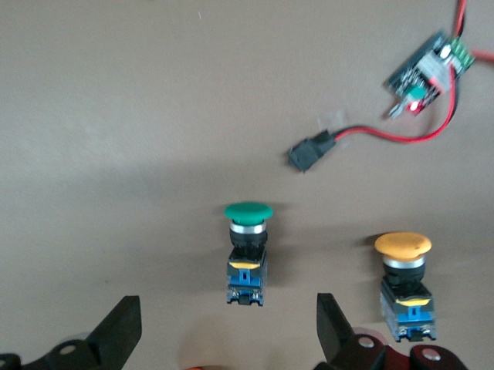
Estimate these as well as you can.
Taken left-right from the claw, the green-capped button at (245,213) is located 0.7 centimetres right.
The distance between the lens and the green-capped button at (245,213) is 23.0 centimetres.
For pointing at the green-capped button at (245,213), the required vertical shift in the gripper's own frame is up.
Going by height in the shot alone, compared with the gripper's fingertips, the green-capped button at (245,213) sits higher.
